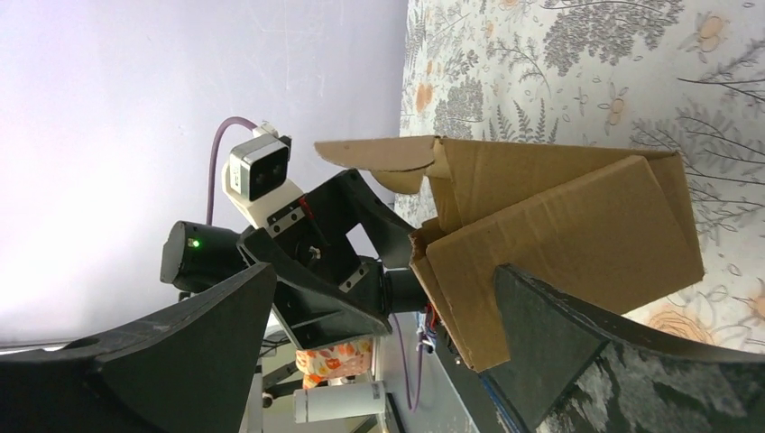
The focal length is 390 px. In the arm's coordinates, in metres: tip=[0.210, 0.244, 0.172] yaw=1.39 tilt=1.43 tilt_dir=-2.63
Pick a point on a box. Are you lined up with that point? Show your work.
Box: at (575, 212)
Going straight down, the gripper lands at: (446, 266)
Error right in the picture ≈ 0.015 m
Error up in the picture ≈ 0.021 m
Picture right, in the arm's axes = (cos(yaw), sin(yaw)) = (cos(1.39), sin(1.39)) = (0.180, 0.984)
Picture up, in the arm's axes = (-sin(yaw), cos(yaw)) = (-0.984, 0.180)
Move = error right × picture right + error up × picture up = 0.015 × (0.180, 0.984) + 0.021 × (-0.984, 0.180) = (-0.018, 0.019) m
Goal = tip + move = (0.210, 0.244) + (-0.018, 0.019) = (0.192, 0.263) m
Distance to move = √((-0.018)² + 0.019²) = 0.026 m
Lined up (within 0.02 m)? 0.026 ≥ 0.02, so no
